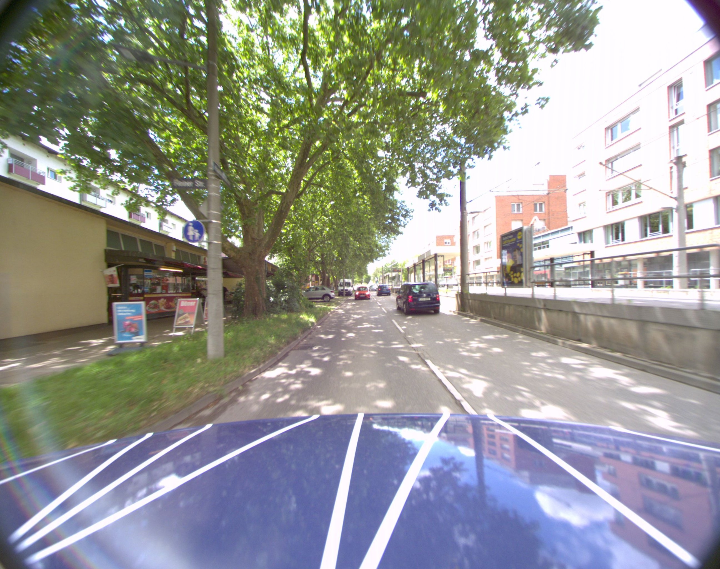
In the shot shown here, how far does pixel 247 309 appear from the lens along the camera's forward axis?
10.0 meters

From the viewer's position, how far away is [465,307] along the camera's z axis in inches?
461

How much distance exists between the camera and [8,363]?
573 centimetres

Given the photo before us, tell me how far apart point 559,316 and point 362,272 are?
221ft

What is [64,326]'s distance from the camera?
7.86 meters

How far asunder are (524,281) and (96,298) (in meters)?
14.4

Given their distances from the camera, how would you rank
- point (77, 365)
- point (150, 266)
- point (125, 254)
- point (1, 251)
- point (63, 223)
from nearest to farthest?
point (77, 365) < point (1, 251) < point (63, 223) < point (125, 254) < point (150, 266)

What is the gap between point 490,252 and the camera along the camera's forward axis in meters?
41.8

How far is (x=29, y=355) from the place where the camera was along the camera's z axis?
630cm

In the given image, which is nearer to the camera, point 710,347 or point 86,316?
point 710,347

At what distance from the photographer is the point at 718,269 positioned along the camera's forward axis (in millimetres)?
3480

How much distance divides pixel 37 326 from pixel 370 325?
10.3m

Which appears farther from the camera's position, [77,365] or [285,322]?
[285,322]

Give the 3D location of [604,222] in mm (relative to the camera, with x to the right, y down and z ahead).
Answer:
(21131, -5619, 22016)

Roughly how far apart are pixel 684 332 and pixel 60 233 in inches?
582

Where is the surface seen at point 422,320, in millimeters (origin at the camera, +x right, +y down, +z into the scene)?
(2851, 1514, 11697)

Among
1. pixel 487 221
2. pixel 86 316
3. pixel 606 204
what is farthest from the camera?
pixel 487 221

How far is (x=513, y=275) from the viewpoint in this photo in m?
8.09

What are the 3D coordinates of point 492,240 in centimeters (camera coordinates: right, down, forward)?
(2149, -761, 4142)

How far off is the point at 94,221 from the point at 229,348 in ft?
26.7

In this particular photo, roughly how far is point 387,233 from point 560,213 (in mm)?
39776

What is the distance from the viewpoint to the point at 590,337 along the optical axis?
5.23 meters
